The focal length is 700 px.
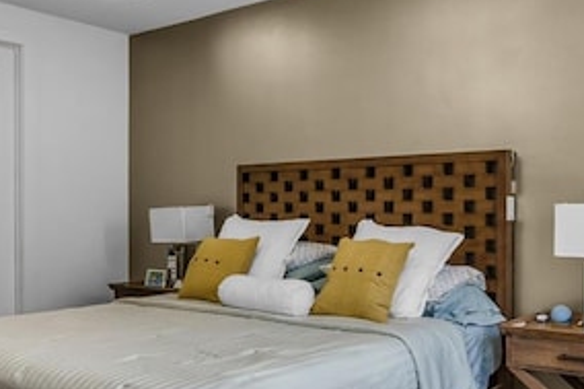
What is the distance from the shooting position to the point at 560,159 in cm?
345

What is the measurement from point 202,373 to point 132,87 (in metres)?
3.85

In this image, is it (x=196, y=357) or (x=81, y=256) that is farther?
(x=81, y=256)

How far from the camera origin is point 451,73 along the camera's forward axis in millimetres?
3841

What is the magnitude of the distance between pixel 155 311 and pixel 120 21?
261 cm

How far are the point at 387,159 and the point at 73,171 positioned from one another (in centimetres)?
249

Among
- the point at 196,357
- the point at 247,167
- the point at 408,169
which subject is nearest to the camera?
the point at 196,357

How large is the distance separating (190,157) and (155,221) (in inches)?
23.9

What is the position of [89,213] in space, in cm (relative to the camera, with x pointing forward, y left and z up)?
(536, 152, -14)

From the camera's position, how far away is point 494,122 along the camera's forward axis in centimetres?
368

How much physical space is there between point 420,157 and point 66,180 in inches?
107

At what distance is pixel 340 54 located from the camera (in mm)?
4333

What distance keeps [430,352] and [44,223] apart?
3232 millimetres

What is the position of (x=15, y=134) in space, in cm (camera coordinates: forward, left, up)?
(498, 191, 41)

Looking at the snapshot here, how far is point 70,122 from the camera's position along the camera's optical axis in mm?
5247

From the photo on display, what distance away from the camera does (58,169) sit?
5.16m

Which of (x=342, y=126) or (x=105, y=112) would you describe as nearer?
(x=342, y=126)

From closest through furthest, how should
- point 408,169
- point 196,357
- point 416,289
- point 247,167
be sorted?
point 196,357
point 416,289
point 408,169
point 247,167

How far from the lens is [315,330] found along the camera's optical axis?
2980 mm

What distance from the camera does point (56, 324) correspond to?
3115mm

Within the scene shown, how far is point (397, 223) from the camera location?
3.96 meters

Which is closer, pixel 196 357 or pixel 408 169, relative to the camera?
pixel 196 357

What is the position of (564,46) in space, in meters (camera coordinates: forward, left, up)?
(3.44, -1.34, 0.73)
